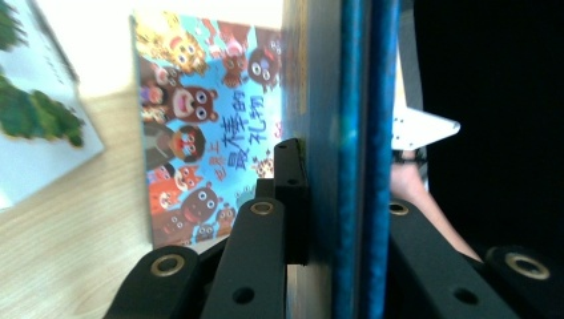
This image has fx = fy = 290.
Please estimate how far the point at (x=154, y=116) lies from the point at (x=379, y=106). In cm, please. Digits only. 30.3
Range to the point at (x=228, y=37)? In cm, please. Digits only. 34.6
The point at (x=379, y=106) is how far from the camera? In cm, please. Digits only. 5.3
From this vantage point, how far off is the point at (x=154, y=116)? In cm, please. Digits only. 31.1
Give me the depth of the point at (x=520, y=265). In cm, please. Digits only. 6.0
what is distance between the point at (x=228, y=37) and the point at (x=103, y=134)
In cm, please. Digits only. 17.8
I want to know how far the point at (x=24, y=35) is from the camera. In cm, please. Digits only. 24.0
